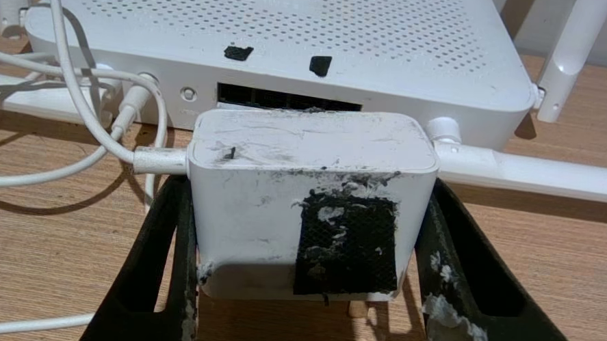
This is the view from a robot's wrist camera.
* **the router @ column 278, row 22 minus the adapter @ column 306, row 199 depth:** 8.0 cm.
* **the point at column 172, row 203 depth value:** 10.7 cm.
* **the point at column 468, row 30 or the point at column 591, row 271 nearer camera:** The point at column 591, row 271.
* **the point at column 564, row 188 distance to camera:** 16.5 cm.
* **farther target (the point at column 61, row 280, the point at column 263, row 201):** The point at column 61, row 280.
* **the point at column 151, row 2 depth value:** 18.2 cm.
